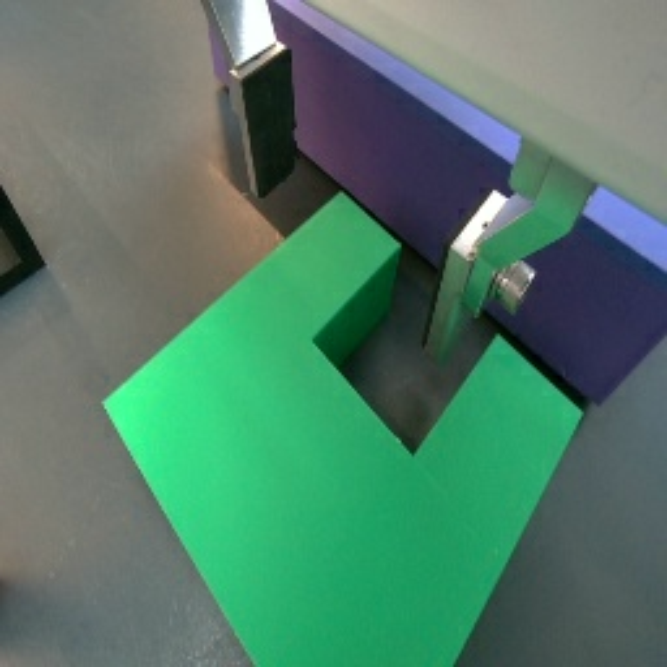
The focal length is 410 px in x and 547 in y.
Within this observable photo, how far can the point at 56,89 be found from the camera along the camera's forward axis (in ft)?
0.757

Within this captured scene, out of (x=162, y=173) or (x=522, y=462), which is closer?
(x=522, y=462)

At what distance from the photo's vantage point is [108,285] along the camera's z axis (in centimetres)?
17.1

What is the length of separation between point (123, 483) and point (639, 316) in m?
0.169

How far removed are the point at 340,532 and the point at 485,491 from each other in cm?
4.0

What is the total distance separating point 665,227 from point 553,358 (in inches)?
1.88

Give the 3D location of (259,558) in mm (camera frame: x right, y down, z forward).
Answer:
(-16, 41, 99)

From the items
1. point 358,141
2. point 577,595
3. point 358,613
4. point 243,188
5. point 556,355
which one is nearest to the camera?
point 358,613

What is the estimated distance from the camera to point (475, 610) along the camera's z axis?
0.096 m

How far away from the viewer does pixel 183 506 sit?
103 mm

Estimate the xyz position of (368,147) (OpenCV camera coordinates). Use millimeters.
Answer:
(18, -60, 174)

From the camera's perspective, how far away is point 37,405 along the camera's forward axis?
5.73 inches

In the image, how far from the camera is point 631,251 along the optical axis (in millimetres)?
116

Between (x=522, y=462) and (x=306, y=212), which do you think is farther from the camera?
(x=306, y=212)

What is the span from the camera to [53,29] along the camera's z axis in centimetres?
25.9

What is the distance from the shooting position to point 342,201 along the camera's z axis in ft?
0.511

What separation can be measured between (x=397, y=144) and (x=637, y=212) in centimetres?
8.2

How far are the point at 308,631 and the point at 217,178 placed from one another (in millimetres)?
163

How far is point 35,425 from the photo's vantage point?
0.466 feet

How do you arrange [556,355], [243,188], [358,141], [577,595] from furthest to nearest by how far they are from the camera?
1. [243,188]
2. [358,141]
3. [556,355]
4. [577,595]

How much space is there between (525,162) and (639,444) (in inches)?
4.26

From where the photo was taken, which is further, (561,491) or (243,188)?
(243,188)

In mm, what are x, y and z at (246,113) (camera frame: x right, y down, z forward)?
(-30, -61, 150)
